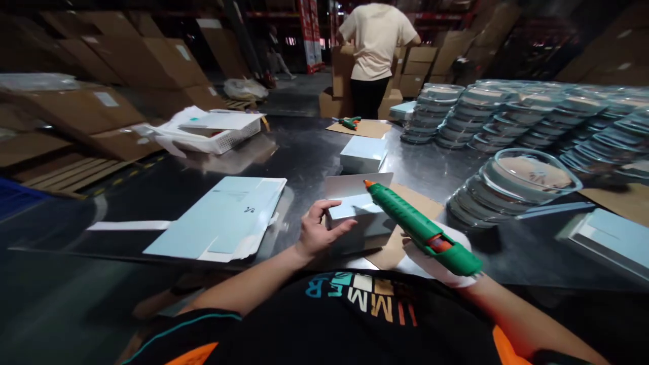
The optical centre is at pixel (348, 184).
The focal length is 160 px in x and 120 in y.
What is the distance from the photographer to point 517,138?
2.428 ft

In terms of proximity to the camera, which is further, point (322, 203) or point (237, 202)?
point (237, 202)

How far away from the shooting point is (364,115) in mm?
1967

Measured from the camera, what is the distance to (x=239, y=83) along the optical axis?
291.2 cm

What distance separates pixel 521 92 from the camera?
0.614 m

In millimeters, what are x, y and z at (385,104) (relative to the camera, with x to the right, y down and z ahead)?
(431, -1237, 1881)

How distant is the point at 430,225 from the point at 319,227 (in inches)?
6.77

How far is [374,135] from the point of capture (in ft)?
2.995

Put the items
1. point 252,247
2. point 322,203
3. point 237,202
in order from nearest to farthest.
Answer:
point 322,203
point 252,247
point 237,202

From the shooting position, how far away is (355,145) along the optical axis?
581 mm

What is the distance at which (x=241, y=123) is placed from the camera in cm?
77.1

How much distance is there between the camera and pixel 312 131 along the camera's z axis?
936 millimetres

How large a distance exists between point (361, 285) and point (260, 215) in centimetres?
32.0

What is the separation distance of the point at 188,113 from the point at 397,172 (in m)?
1.064

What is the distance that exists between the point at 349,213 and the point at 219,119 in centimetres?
94.4

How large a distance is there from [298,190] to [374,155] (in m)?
0.332

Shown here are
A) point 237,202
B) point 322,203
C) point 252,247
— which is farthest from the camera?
point 237,202

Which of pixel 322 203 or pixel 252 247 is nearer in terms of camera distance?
pixel 322 203

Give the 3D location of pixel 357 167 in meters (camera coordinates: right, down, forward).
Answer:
(0.033, -0.076, 0.573)

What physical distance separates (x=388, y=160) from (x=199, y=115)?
97.3 centimetres

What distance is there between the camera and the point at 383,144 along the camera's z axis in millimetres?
599

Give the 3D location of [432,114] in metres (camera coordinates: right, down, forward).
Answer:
(0.375, -0.412, 0.722)
